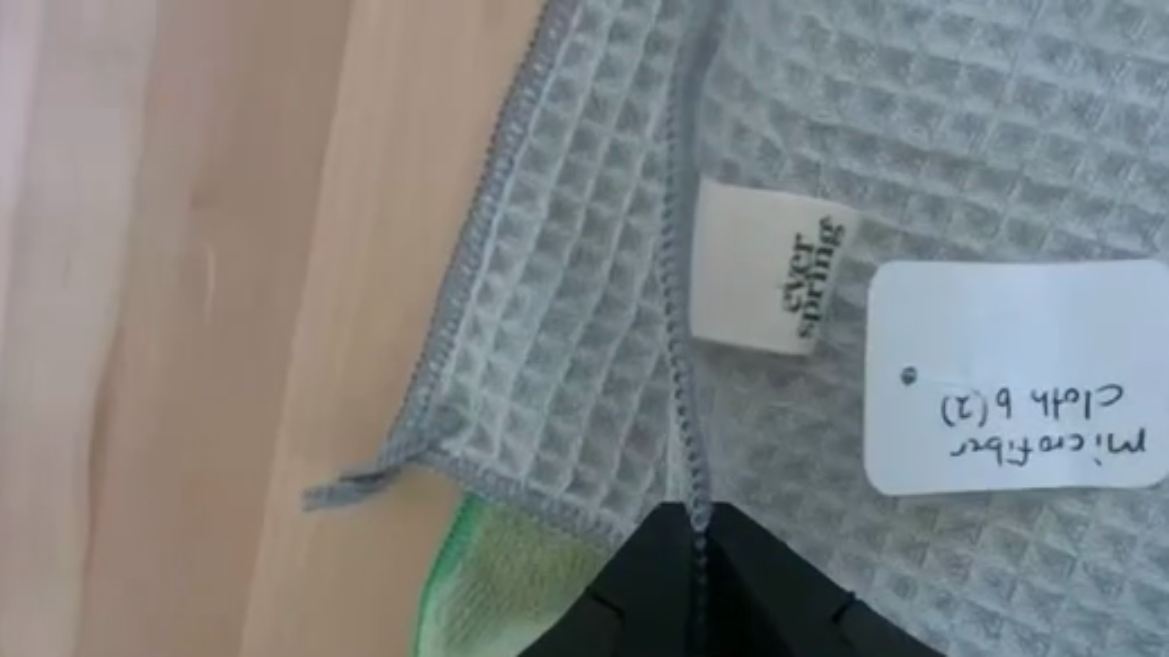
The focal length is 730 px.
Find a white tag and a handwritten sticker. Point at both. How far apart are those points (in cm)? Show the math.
White tag: pixel (772, 267), depth ≈ 11.7 cm
Handwritten sticker: pixel (1021, 375), depth ≈ 11.0 cm
Offset in the image plane ≈ 4.0 cm
Depth offset = 11.7 − 11.0 = 0.7 cm
Total distance = √(offset in the image plane² + depth offset²) = √(4.0² + 0.7²) = 4.1 cm
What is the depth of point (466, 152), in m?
0.138
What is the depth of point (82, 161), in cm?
16.2
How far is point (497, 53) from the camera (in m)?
0.134
